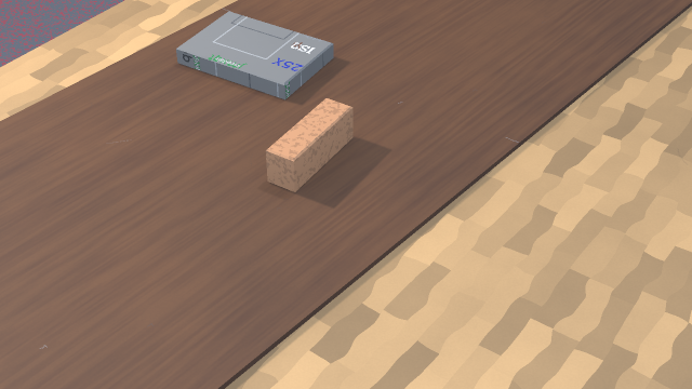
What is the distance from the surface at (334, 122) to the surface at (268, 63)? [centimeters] 8
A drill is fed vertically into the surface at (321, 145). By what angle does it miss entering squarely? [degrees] 89
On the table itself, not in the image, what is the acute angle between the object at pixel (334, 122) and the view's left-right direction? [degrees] 58
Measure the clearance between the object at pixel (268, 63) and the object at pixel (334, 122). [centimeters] 3
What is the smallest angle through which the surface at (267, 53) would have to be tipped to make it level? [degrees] 0
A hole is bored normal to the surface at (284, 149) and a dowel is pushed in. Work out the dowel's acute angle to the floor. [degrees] 88
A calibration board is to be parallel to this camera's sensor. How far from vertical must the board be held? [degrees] 39
